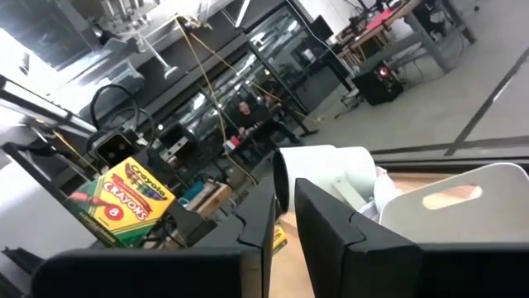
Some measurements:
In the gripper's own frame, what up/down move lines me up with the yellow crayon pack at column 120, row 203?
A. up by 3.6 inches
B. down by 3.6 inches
B
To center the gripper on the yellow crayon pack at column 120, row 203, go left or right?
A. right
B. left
B
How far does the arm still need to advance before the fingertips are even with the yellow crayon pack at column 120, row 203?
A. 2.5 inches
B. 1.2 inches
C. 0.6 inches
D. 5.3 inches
D
